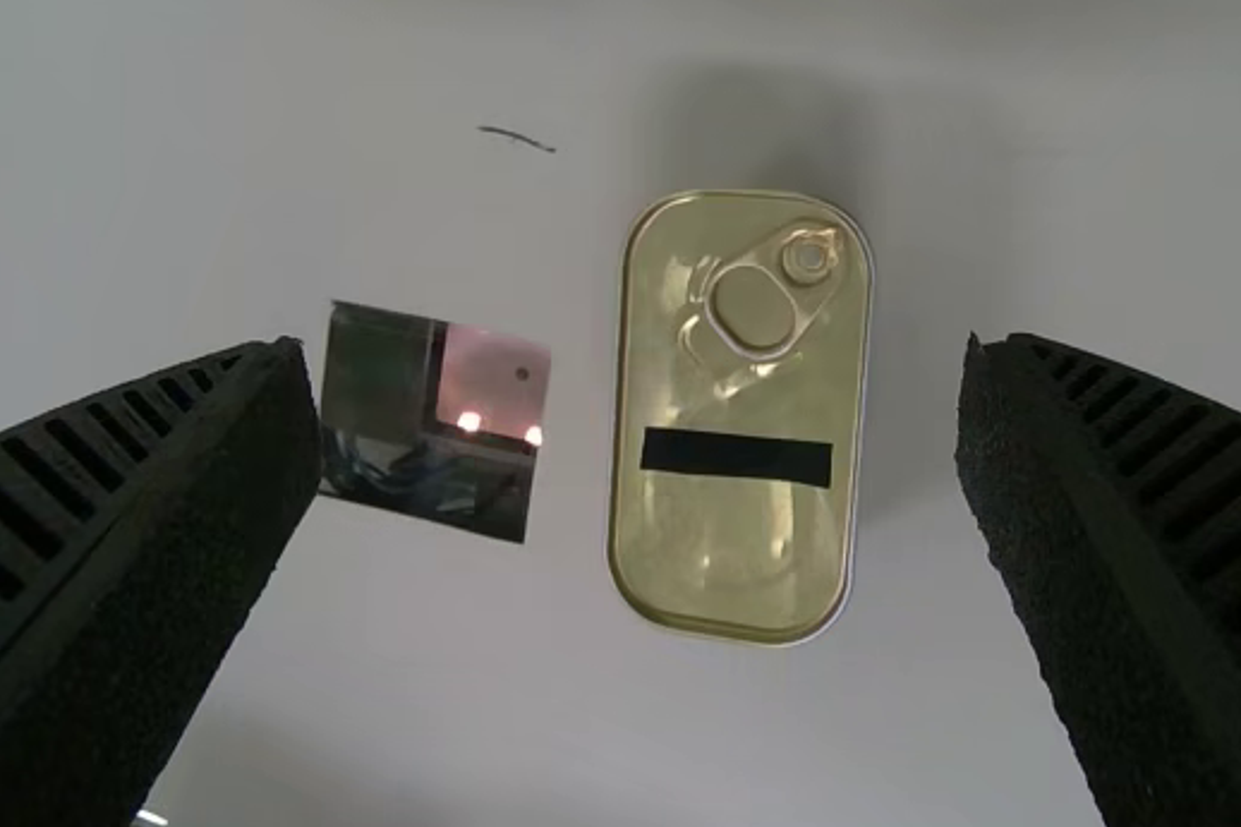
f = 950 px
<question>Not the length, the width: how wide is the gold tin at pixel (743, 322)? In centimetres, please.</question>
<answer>Approximately 5.3 centimetres.</answer>
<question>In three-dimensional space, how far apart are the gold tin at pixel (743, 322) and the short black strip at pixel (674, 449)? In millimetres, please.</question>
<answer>Approximately 32 millimetres.</answer>
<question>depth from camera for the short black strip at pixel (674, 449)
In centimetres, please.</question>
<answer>Approximately 20.8 centimetres.</answer>
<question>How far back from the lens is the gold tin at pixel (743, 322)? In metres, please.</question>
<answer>Approximately 0.201 metres.</answer>
